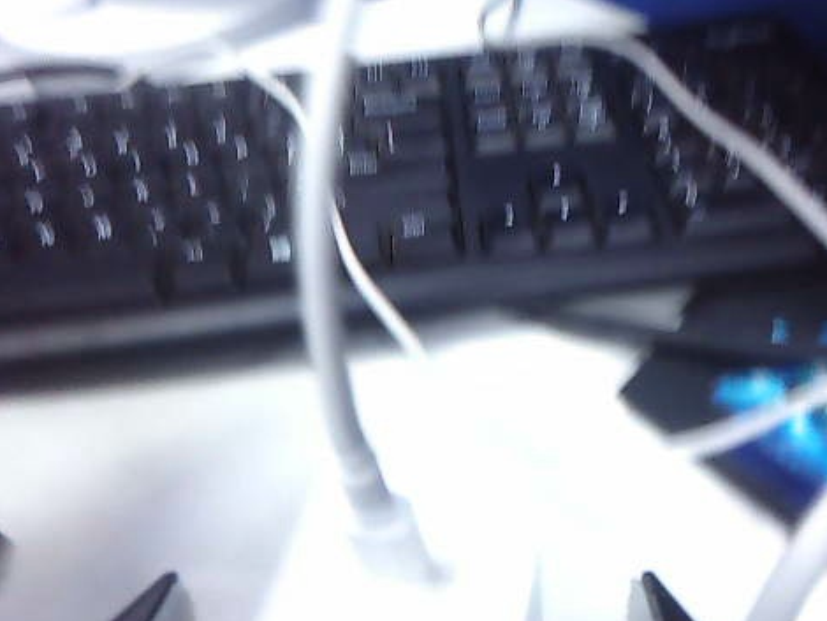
In the gripper's forward direction, the gap from the tips to the keyboard seen at 354,192 measures 19.1 cm.
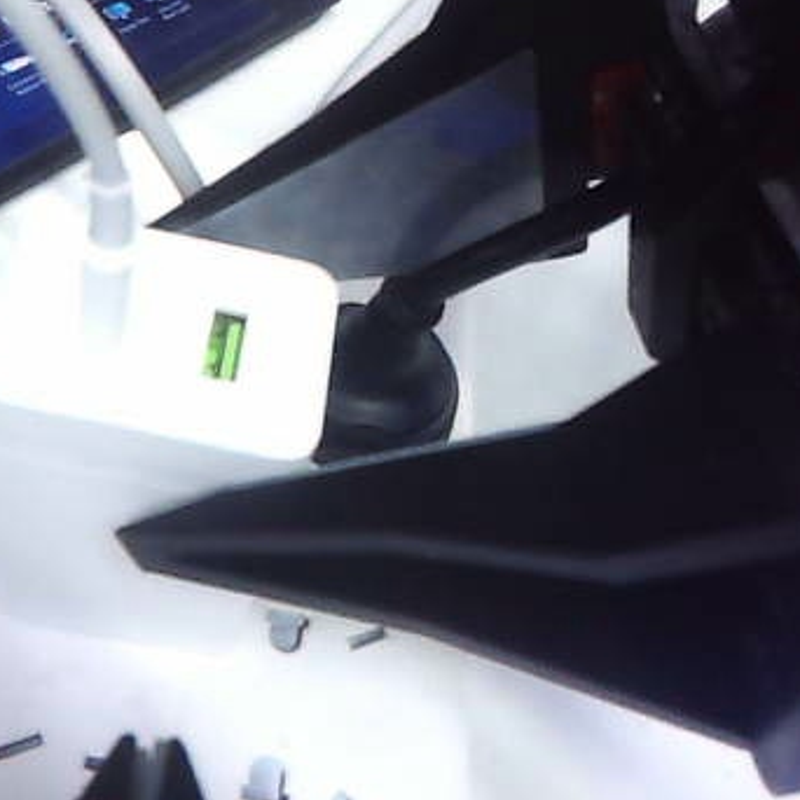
In the gripper's forward direction, the gap from the tips to the long flat white power strip seen at 188,691 measures 7.5 cm.
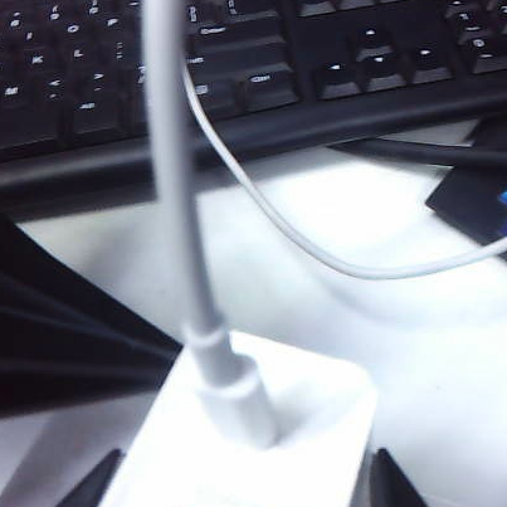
In the gripper's forward direction, the gap from the tips to the black keyboard seen at 272,43 measures 19.8 cm.
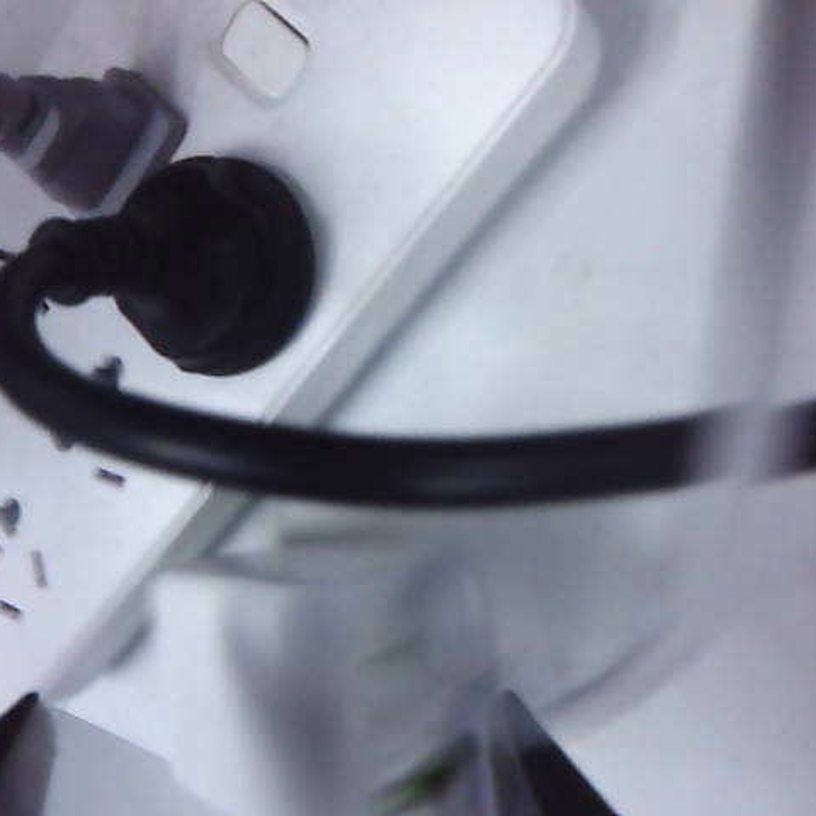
In the gripper's forward direction, the gap from the tips to the black round plug seen at 206,266 measures 5.8 cm.
